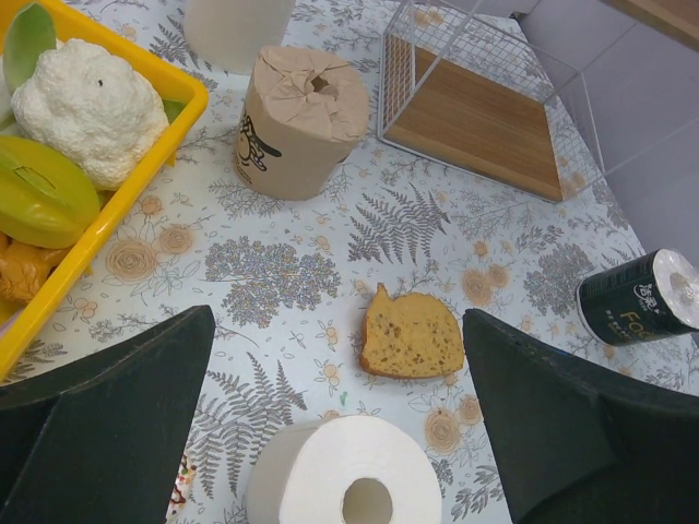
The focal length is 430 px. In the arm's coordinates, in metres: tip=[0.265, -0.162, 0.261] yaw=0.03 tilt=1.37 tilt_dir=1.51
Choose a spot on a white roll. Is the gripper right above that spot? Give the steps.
White roll: at (345, 469)
Going straight down, the gripper lands at: (217, 411)
Offset right in the picture ≈ 0.067 m
Offset up in the picture ≈ -0.043 m
Picture right, in the arm's axes = (cos(yaw), sin(yaw)) = (cos(0.03), sin(0.03)) = (1.000, 0.030)
Picture up, in the arm's axes = (-sin(yaw), cos(yaw)) = (-0.030, 1.000)
Move = offset right · picture right + offset up · picture up = 0.067 · (1.000, 0.030) + (-0.043) · (-0.030, 1.000) = (0.068, -0.041) m
New position = tip + move = (0.265, -0.162) + (0.068, -0.041) = (0.333, -0.203) m
Distance to move = √(0.068² + (-0.041)²) = 0.079 m
Lined up (within 0.02 m)? 0.079 ≥ 0.02, so no
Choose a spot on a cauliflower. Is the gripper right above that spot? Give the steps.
Cauliflower: at (85, 104)
Going straight down, the gripper lands at: (217, 411)
Offset right in the picture ≈ -0.136 m
Offset up in the picture ≈ 0.190 m
Picture right, in the arm's axes = (cos(yaw), sin(yaw)) = (cos(0.03), sin(0.03)) = (1.000, 0.030)
Picture up, in the arm's axes = (-sin(yaw), cos(yaw)) = (-0.030, 1.000)
Move = offset right · picture right + offset up · picture up = -0.136 · (1.000, 0.030) + 0.190 · (-0.030, 1.000) = (-0.142, 0.186) m
New position = tip + move = (0.265, -0.162) + (-0.142, 0.186) = (0.123, 0.024) m
Distance to move = √((-0.142)² + 0.186²) = 0.234 m
Lined up (within 0.02 m)? 0.234 ≥ 0.02, so no
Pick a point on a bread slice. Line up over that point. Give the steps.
Bread slice: at (411, 330)
Going straight down, the gripper lands at: (217, 411)
Offset right in the picture ≈ 0.168 m
Offset up in the picture ≈ 0.083 m
Picture right, in the arm's axes = (cos(yaw), sin(yaw)) = (cos(0.03), sin(0.03)) = (1.000, 0.030)
Picture up, in the arm's axes = (-sin(yaw), cos(yaw)) = (-0.030, 1.000)
Move = offset right · picture right + offset up · picture up = 0.168 · (1.000, 0.030) + 0.083 · (-0.030, 1.000) = (0.166, 0.088) m
New position = tip + move = (0.265, -0.162) + (0.166, 0.088) = (0.431, -0.074) m
Distance to move = √(0.166² + 0.088²) = 0.188 m
Already lined up (within 0.02 m)? 0.188 ≥ 0.02, so no
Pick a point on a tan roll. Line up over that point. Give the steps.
Tan roll: at (304, 119)
Going straight down, the gripper lands at: (217, 411)
Offset right in the picture ≈ 0.019 m
Offset up in the picture ≈ 0.211 m
Picture right, in the arm's axes = (cos(yaw), sin(yaw)) = (cos(0.03), sin(0.03)) = (1.000, 0.030)
Picture up, in the arm's axes = (-sin(yaw), cos(yaw)) = (-0.030, 1.000)
Move = offset right · picture right + offset up · picture up = 0.019 · (1.000, 0.030) + 0.211 · (-0.030, 1.000) = (0.013, 0.212) m
New position = tip + move = (0.265, -0.162) + (0.013, 0.212) = (0.278, 0.050) m
Distance to move = √(0.013² + 0.212²) = 0.212 m
Already lined up (within 0.02 m)? 0.212 ≥ 0.02, so no
